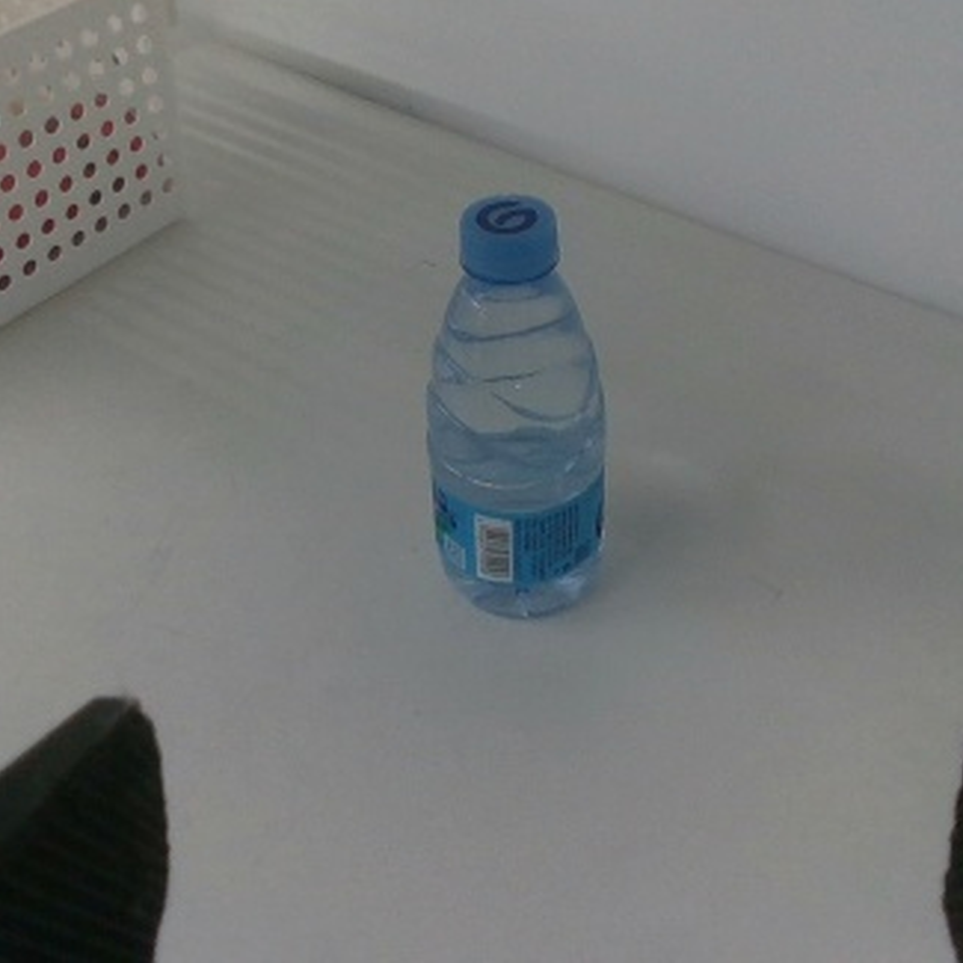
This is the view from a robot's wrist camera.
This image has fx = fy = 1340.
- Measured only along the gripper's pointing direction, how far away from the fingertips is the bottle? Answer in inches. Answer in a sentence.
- Only counting the approach direction, the bottle is forward of the fingertip plane by 12.6 in.
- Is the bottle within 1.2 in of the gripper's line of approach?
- no
